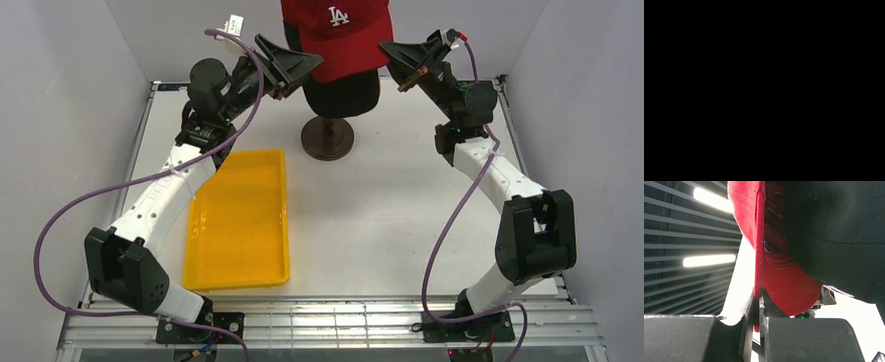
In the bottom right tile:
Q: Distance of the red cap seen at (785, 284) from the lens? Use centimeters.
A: 20.0 centimeters.
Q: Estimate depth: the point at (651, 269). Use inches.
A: 66.7 inches.
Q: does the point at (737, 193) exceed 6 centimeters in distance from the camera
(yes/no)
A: Yes.
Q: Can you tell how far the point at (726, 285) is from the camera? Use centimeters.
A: 313.7 centimeters.
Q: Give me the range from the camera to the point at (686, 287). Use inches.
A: 89.7 inches.
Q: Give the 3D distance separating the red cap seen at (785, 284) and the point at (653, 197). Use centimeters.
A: 180.5 centimeters.
